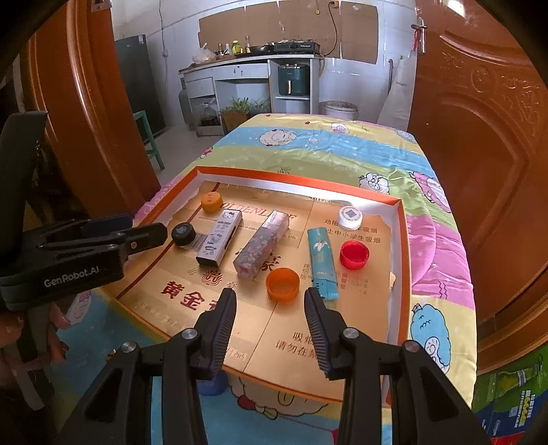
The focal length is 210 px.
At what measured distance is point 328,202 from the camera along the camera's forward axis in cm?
26.6

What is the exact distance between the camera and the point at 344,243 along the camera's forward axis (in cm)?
22.3

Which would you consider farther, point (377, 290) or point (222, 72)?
point (222, 72)

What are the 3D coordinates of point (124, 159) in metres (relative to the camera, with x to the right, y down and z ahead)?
(-0.233, -0.126, 0.253)

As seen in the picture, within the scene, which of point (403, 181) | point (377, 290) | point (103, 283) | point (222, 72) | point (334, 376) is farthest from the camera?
point (222, 72)

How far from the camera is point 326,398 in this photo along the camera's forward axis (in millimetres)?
108

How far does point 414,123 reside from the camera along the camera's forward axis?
0.663 meters

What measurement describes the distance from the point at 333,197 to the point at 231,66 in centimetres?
169.0

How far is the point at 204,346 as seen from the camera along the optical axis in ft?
0.236

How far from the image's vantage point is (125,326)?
0.563 ft

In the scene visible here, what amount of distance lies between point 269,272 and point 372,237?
0.408ft

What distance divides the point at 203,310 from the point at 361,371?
15.1 centimetres

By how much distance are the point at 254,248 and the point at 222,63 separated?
1.787 meters

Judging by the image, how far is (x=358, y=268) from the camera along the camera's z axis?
0.199 meters

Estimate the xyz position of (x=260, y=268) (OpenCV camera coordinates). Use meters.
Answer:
(-0.011, 0.029, 0.210)

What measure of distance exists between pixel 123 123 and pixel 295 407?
409 millimetres

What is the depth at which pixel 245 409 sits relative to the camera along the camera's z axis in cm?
12.5

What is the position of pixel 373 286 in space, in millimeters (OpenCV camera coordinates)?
(99, 46, 185)

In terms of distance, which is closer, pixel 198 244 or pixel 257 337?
pixel 257 337

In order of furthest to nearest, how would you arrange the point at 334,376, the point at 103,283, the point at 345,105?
the point at 345,105 > the point at 103,283 > the point at 334,376

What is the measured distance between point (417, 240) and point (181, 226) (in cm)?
29.5

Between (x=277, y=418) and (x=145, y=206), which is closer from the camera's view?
(x=277, y=418)

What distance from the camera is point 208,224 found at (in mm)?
258
